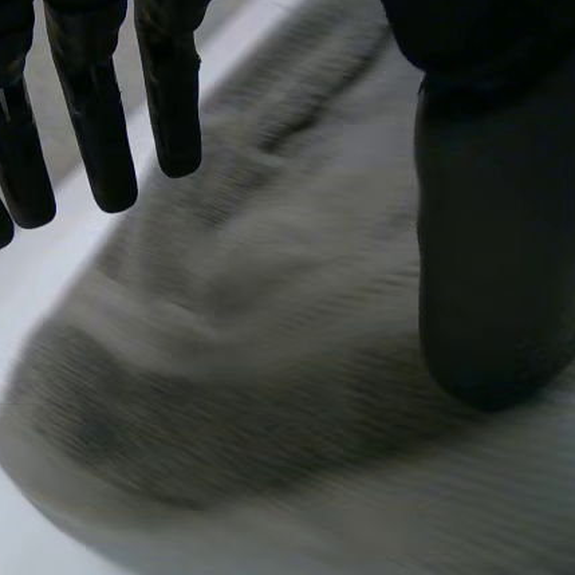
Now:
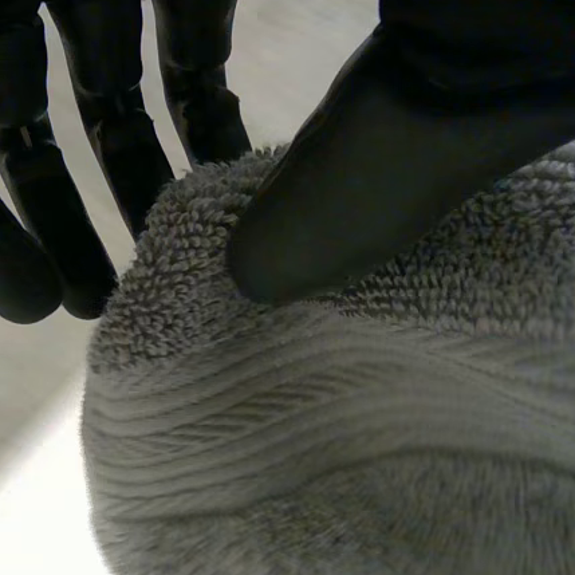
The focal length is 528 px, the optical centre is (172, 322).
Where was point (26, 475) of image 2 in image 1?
out of view
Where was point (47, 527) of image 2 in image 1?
out of view
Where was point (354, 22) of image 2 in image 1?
out of view
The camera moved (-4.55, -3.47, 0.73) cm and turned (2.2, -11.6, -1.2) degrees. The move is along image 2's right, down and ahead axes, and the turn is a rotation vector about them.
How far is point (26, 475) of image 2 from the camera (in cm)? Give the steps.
In image 1: out of view, so can't triangulate
Estimated depth ≈ 48.1 cm
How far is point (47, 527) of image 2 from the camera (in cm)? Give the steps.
In image 1: out of view, so can't triangulate
Estimated depth ≈ 40.0 cm
